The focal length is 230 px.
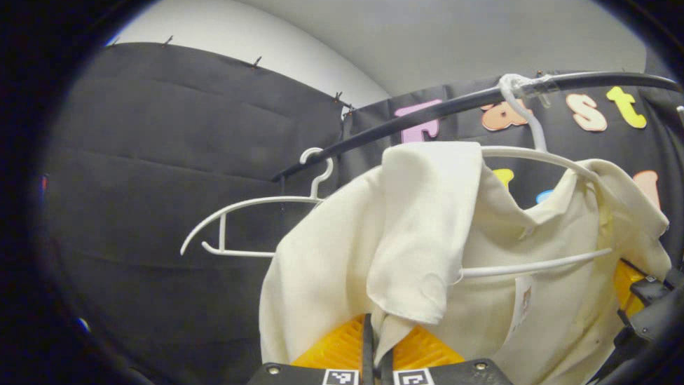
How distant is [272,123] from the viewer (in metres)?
1.007

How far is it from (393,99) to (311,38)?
168.6 centimetres

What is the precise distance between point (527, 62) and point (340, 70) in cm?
219.0

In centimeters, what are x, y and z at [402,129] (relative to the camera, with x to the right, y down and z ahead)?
(7.1, -8.7, 25.4)

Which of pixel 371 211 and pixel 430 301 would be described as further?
pixel 371 211

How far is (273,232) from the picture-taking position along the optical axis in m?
0.858

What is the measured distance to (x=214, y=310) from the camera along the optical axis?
2.042 ft

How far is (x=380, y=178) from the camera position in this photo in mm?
139

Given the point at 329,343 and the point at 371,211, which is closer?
the point at 329,343

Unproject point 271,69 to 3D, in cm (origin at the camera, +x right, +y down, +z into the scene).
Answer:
(-46.0, -84.4, 113.6)

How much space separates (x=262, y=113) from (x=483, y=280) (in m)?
1.115

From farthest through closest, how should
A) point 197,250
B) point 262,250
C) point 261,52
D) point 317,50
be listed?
point 317,50 > point 261,52 > point 262,250 > point 197,250

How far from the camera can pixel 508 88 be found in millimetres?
141

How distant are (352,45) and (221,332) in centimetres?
297.6

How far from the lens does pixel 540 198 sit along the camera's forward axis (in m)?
0.537

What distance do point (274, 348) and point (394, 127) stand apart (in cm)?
28.4

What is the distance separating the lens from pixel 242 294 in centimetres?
70.8

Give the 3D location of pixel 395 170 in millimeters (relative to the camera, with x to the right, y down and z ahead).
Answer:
(32, -15, 132)

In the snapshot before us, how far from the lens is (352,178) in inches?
43.23

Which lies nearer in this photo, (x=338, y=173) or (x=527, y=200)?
(x=527, y=200)

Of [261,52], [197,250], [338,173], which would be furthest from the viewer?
[261,52]

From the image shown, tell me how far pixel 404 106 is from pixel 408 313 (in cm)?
120.2

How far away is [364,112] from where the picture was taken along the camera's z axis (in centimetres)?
127.1
